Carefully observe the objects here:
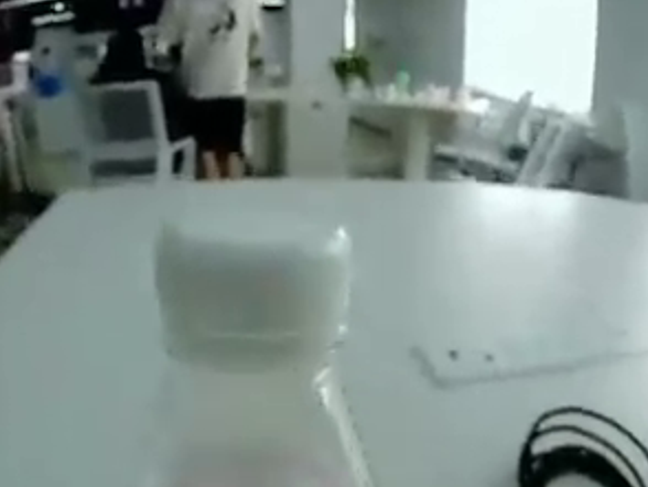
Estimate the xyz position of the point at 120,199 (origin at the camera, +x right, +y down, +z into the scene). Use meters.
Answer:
(-0.334, -0.081, 0.724)

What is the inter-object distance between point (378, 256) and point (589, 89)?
303.5cm

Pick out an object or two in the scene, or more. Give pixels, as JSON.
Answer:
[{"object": "clear plastic bottle", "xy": [252, 426]}]

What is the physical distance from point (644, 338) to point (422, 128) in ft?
10.87

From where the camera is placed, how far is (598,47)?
2532 millimetres

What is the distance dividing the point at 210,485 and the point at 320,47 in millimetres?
5775

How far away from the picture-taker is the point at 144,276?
0.47 m

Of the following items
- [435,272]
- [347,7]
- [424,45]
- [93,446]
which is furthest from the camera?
[347,7]

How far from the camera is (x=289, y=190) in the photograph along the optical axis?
80.5 centimetres

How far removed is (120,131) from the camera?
183.3 centimetres

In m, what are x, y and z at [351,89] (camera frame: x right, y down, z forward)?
(0.229, -1.147, 3.353)

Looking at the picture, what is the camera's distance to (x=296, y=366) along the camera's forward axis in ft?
0.22

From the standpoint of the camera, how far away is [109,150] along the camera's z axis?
6.095 feet

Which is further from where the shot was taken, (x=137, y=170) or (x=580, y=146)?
(x=580, y=146)

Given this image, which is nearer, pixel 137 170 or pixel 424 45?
pixel 137 170

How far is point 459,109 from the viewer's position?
3.12m

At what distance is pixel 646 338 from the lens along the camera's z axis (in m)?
0.43

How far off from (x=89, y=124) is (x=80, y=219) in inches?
54.97
